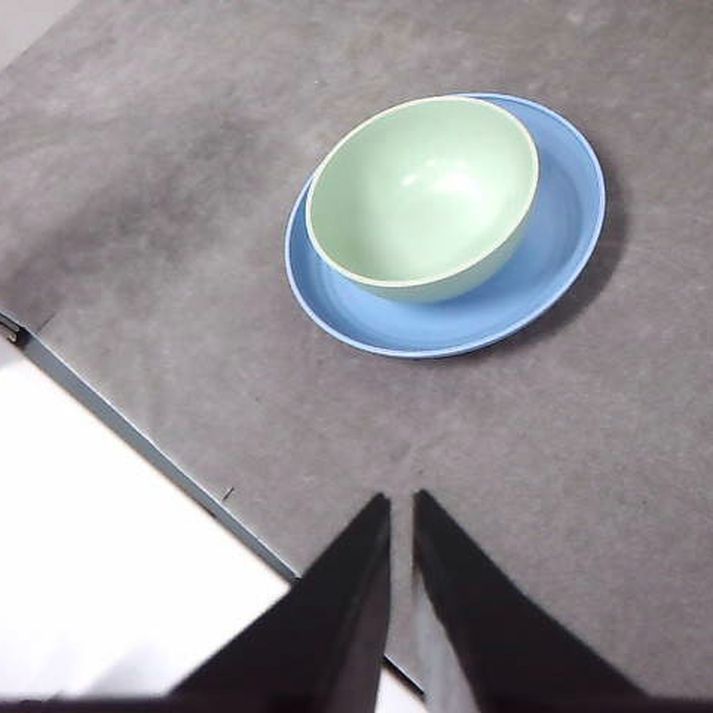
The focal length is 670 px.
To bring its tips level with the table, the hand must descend 0.217 meters.
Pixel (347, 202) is 0.033 meters above the table.
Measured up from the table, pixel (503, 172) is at 0.031 meters.
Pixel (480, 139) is 0.041 meters above the table.
